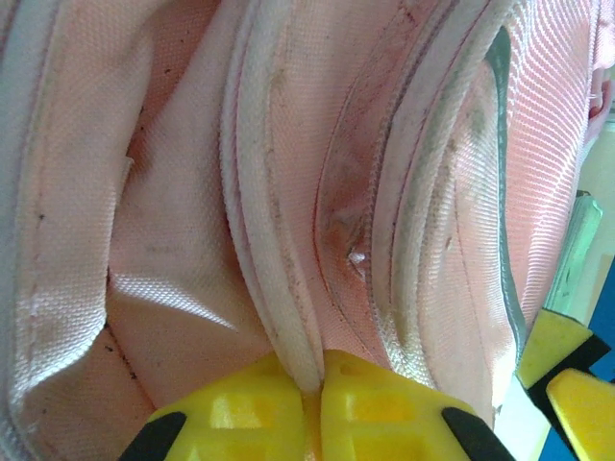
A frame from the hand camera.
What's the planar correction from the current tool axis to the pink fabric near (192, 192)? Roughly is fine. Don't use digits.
Twenty-nine millimetres to the left, forty-two millimetres up

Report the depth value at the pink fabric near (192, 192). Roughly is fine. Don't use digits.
Eighty-eight millimetres

